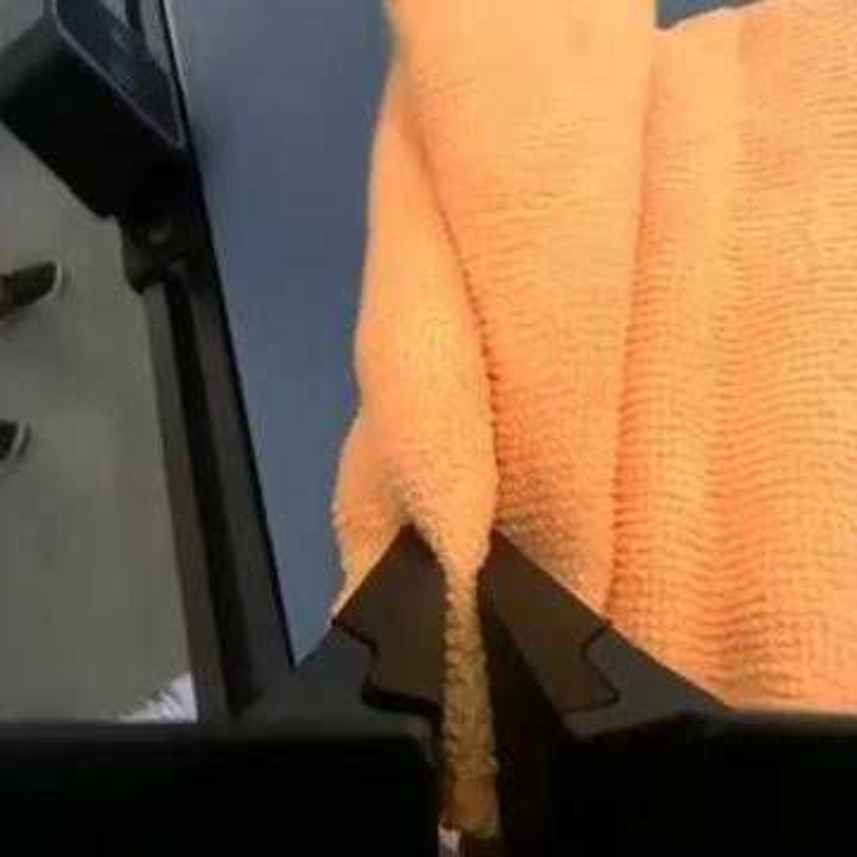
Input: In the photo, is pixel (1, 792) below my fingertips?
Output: Yes.
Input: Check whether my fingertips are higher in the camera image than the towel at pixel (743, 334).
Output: No.
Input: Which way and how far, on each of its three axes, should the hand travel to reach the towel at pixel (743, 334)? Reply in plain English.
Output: In the tool frame, the towel at pixel (743, 334) is offset from the fingertips by 4.7 centimeters to the right, 2.8 centimeters up and 2.1 centimeters forward.
